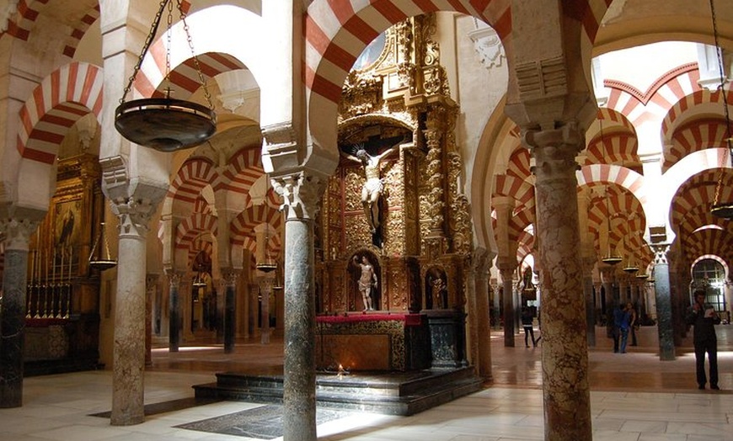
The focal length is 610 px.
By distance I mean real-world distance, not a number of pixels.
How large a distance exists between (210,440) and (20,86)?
16.4 feet

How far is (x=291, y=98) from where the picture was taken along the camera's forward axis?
15.9 ft

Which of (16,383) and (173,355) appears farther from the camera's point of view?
(173,355)

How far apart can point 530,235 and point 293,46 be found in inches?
649

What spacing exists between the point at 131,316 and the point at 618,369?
267 inches

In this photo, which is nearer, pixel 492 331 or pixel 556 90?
pixel 556 90

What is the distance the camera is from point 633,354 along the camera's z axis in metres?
11.4

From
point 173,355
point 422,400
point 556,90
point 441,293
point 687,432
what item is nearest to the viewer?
point 556,90

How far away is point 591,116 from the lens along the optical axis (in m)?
3.58

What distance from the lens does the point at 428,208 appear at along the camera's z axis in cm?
804

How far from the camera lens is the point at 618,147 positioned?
13.2 meters

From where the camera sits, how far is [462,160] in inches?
316

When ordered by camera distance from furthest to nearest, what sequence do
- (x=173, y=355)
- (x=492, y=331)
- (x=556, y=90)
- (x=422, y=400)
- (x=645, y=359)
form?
(x=492, y=331)
(x=173, y=355)
(x=645, y=359)
(x=422, y=400)
(x=556, y=90)

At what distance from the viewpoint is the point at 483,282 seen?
812 cm

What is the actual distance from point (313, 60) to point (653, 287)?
2626cm

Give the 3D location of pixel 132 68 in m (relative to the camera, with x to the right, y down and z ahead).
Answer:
(-2.30, -1.49, 5.99)

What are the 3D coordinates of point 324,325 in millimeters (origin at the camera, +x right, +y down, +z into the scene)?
(-543, 1366, 7934)

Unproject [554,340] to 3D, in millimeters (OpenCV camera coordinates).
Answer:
(1025, 654, 3316)

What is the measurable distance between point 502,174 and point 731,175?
6184 mm

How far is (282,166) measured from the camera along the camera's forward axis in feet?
16.0

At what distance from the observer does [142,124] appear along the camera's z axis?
448 centimetres

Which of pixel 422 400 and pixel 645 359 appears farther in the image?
pixel 645 359

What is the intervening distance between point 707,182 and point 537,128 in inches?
560
